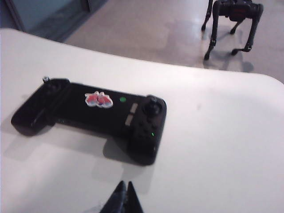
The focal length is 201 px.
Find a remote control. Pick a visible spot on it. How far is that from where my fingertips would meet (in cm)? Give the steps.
Where the fingertips would meet: pixel (125, 184), depth ≈ 9.6 cm
Remote control: pixel (95, 117), depth ≈ 30.2 cm
Ahead = object depth - fingertip depth = 30.2 - 9.6 = 20.6 cm
Right of the fingertips ≈ -6.4 cm
Down from the fingertips ≈ -2.0 cm
Straight-line distance = √(ahead² + right² + down²) = √(20.6² + (-6.4)² + (-2.0)²) = 21.7 cm
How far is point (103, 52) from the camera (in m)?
1.743
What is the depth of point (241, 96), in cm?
36.9
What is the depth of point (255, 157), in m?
0.288
